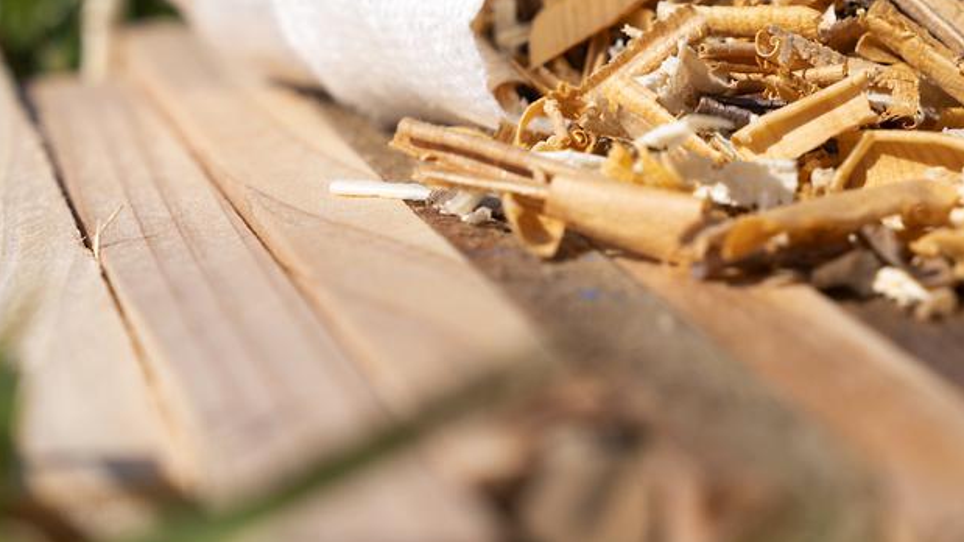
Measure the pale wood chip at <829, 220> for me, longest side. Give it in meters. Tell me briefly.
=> Judging from the image, the pale wood chip at <829, 220> is about 0.018 m long.
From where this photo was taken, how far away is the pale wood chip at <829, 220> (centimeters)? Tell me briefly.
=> From the viewpoint of this photo, the pale wood chip at <829, 220> is 21.7 cm away.
